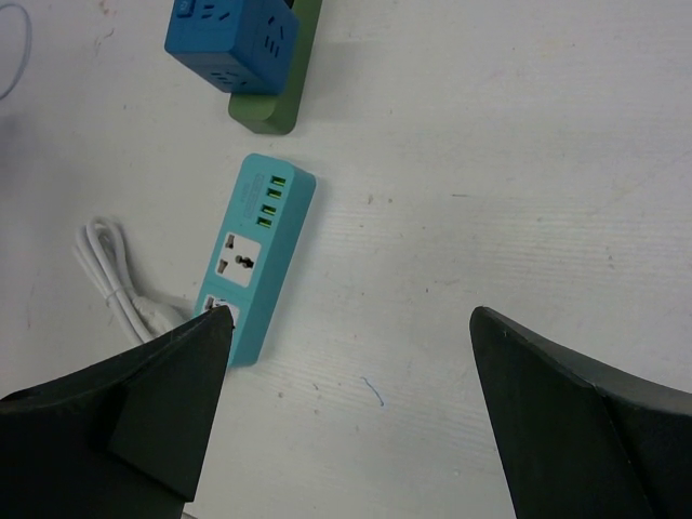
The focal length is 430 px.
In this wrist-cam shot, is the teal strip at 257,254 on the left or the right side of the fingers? left
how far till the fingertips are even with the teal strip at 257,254 11.8 centimetres
